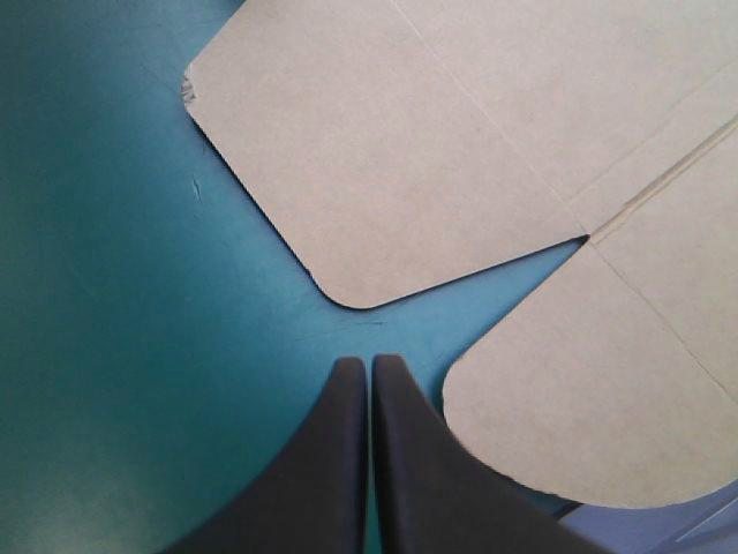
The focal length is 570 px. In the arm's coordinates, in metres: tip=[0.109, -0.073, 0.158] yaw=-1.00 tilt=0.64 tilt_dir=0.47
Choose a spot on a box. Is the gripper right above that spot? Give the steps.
Box: pixel (460, 139)
Going straight down, the gripper lands at: (352, 403)
Gap right in the picture: about 0.047 m
Gap up in the picture: about 0.103 m
Picture right, in the arm's axes = (cos(yaw), sin(yaw)) = (cos(-1.00), sin(-1.00)) = (0.540, -0.841)
Picture up, in the arm's axes = (-sin(yaw), cos(yaw)) = (0.841, 0.540)
Move = gap right * picture right + gap up * picture up = 0.047 * (0.540, -0.841) + 0.103 * (0.841, 0.540) = (0.112, 0.016) m
Target = tip + move = (0.109, -0.073) + (0.112, 0.016) = (0.221, -0.057) m
Distance to move = sqrt(0.112^2 + 0.016^2) = 0.113 m
Lined up (within 0.02 m)? 0.113 >= 0.02, so no
